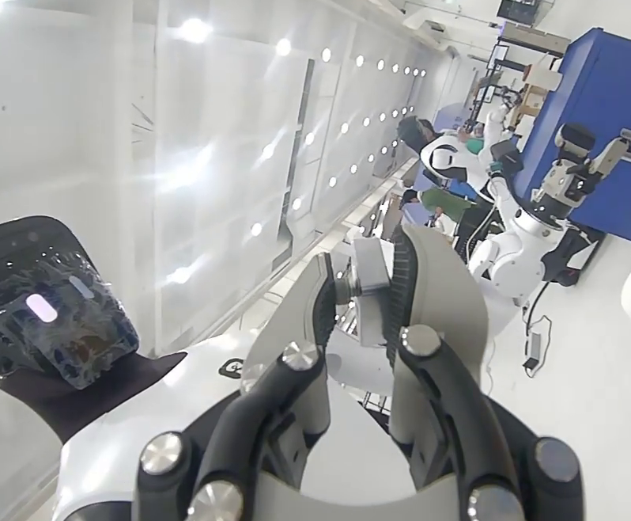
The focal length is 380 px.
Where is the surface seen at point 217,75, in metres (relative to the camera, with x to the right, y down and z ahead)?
(-1.128, -2.226, 4.614)

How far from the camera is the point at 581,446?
170.4 cm

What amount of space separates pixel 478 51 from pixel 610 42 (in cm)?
655.7

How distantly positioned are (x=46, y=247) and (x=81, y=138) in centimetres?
381.8

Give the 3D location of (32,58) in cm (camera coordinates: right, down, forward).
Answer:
(-226.4, -162.3, 308.4)

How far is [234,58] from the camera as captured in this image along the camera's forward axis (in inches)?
185.25

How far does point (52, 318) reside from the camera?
17.41 inches

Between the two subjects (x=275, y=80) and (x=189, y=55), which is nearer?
(x=189, y=55)

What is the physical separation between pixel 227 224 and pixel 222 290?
43.78 inches

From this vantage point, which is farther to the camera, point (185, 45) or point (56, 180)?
point (185, 45)

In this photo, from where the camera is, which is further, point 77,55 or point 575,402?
point 77,55

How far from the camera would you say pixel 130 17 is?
3.580 metres

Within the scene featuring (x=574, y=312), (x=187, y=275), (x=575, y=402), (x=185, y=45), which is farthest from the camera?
(x=187, y=275)

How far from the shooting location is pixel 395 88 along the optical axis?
24.582 feet

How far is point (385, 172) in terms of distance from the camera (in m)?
8.014

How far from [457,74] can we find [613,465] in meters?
7.267

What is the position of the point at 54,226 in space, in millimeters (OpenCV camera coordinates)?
(-329, -44, 500)

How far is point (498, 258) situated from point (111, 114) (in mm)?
4155

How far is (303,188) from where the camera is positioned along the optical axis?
6.847 meters

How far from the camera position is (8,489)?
4.037 m

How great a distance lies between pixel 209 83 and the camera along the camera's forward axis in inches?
179.75

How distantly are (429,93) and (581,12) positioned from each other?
10.559 ft

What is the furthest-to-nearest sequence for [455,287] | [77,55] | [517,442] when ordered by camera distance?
1. [77,55]
2. [455,287]
3. [517,442]
